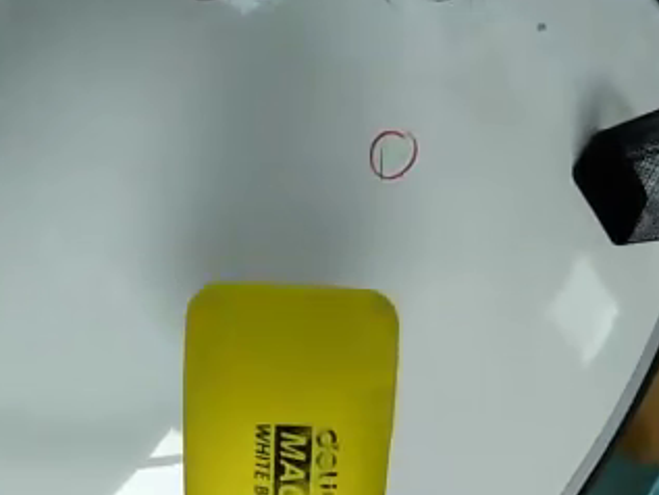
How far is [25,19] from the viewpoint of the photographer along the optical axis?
0.21 metres

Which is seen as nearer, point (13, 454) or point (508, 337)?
point (13, 454)

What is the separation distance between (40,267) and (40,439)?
93 mm

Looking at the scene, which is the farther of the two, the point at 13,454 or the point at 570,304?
the point at 570,304

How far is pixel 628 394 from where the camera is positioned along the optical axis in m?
0.28

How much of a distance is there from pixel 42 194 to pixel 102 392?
111mm

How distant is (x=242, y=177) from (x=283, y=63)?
0.251 ft

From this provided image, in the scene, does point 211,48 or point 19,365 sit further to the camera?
point 211,48

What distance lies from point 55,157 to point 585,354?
361 mm

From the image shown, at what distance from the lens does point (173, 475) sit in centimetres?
19.3

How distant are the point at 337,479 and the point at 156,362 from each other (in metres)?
0.15

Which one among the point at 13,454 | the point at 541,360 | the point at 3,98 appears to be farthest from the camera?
the point at 541,360

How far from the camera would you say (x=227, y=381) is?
8.4cm

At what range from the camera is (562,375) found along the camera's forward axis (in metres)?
0.26

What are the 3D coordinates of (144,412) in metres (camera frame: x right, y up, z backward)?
(-0.093, -0.081, -0.195)

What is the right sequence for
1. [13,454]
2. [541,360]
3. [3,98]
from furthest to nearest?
[541,360] > [3,98] > [13,454]

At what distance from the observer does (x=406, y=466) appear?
0.742ft

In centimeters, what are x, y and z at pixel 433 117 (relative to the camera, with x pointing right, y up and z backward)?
(6.5, 8.2, -26.1)

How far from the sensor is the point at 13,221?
19.2cm

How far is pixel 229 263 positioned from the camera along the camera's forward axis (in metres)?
0.22

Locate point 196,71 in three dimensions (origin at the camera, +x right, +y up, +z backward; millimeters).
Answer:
(-72, 103, -228)

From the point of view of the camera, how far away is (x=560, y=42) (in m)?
0.31

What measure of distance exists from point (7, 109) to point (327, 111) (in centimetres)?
18.8
